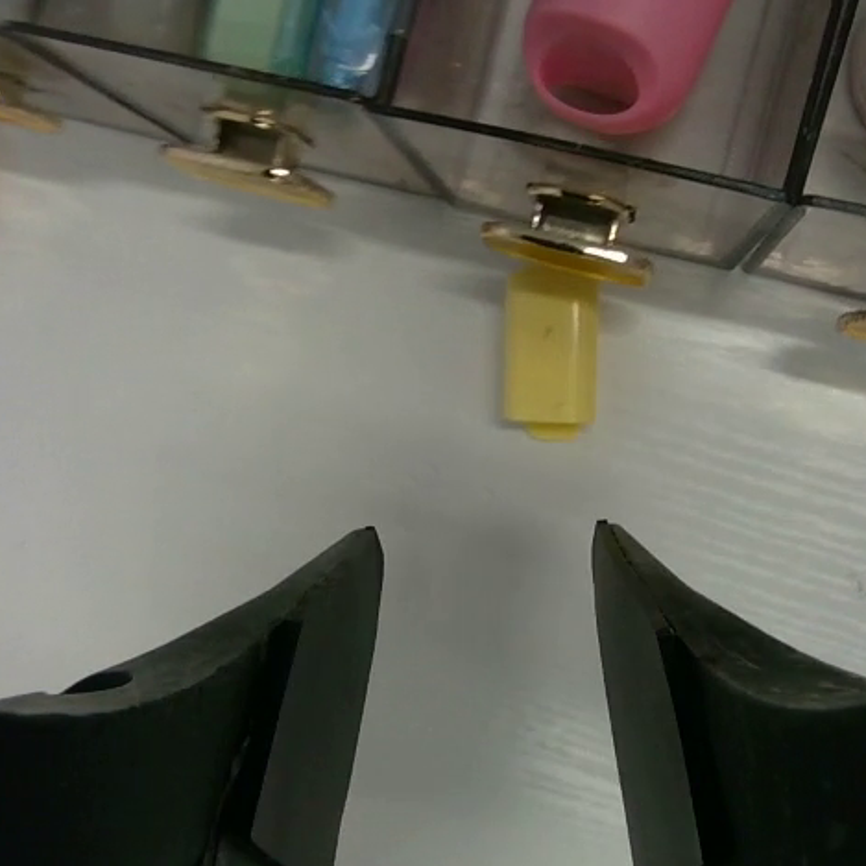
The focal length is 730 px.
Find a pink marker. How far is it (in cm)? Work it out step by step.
Position in the image: (615, 65)
Opposite edges: (527, 67), (700, 67)
Size in pixels = 700 - 527 = 173 px
Physical size ~ 4.0 cm
Distance = focal length * physical size / size in pixels = 730 * 4.0 / 173 = 16.9 cm
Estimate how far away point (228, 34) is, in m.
0.19
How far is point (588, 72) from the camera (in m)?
0.17
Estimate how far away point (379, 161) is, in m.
0.18
